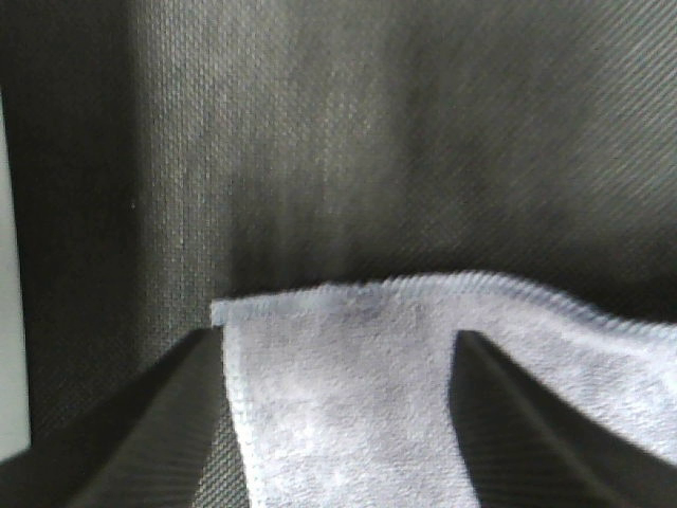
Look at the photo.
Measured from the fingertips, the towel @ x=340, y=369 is 3.0 centimetres away.
